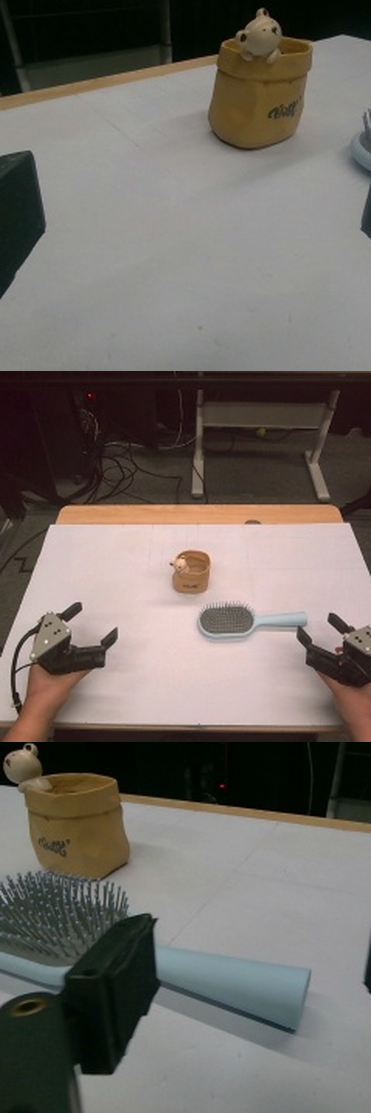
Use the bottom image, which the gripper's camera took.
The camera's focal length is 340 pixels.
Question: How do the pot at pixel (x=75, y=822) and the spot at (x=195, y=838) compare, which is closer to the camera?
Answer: the pot at pixel (x=75, y=822)

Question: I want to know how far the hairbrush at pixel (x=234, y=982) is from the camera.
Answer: roughly 167 millimeters

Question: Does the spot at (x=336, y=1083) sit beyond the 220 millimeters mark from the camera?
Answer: nope

